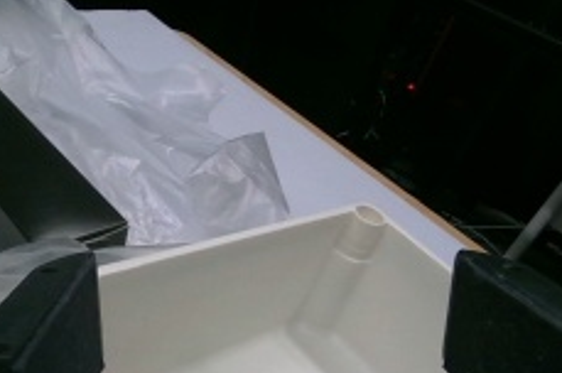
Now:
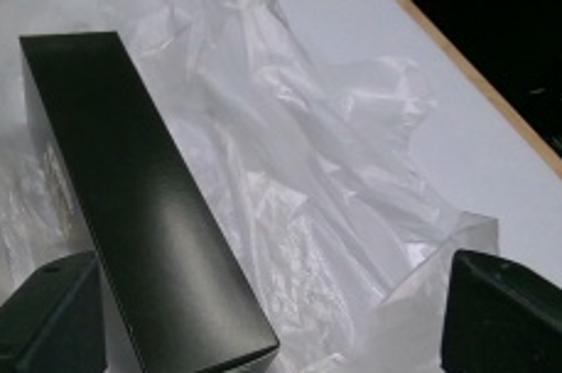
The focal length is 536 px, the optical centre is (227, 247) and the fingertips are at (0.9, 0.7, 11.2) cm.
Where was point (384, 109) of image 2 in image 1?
[189, 100]
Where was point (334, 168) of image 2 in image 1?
[157, 136]
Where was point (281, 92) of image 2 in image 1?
[109, 96]
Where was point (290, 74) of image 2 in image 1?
[114, 85]
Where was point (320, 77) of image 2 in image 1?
[136, 82]
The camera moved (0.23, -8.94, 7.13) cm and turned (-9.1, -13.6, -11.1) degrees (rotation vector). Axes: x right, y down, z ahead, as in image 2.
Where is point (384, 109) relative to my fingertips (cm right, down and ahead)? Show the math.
Same point in image 1: (189, 100)
Lens distortion: small
Corrected for the turn = (189, 100) rotated by (9.1, 13.6, 11.1) degrees = (359, 8)
Parallax in y = 8 - 109 = -101 px
Pixels from centre = 8 - 247 = -239 px
Depth = (focal length * move down - pixels from centre * move ahead) / parallax = (536 * (-8.94) - (-239) * 7.13) / (-101) = (-4791.84 - (-1704.07)) / (-101) = -3087.77 / (-101) = 30.6 cm
Right of the camera = (x - centre x) * depth / focal length = (384 - 227) * 30.6 / 536 = 9.0 cm
Down from the camera = (y - centre y) * depth / focal length = (109 - 247) * 30.6 / 536 = -7.9 cm
Offset = (right, down, depth) - fingertips = (9.0, -7.9, 30.6) - (0.9, 0.7, 11.2) = (8.1, -8.6, 19.4) cm
Would closing now pinch that exact spot? no
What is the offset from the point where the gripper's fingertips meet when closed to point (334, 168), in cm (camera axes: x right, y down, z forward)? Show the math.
Same point in image 1: (157, 136)
Lens distortion: small
Corrected for the turn = (157, 136) rotated by (9.1, 13.6, 11.1) degrees = (317, 44)
Parallax in y = 44 - 168 = -124 px
Pixels from centre = 44 - 247 = -203 px
Depth = (focal length * move down - pixels from centre * move ahead) / parallax = (536 * (-8.94) - (-203) * 7.13) / (-124) = (-4791.84 - (-1447.39)) / (-124) = -3344.45 / (-124) = 27.0 cm
Right of the camera = (x - centre x) * depth / focal length = (334 - 227) * 27.0 / 536 = 5.4 cm
Down from the camera = (y - centre y) * depth / focal length = (168 - 247) * 27.0 / 536 = -4.0 cm
Offset = (right, down, depth) - fingertips = (5.4, -4.0, 27.0) - (0.9, 0.7, 11.2) = (4.5, -4.7, 15.8) cm
Would closing now pinch that exact spot? no
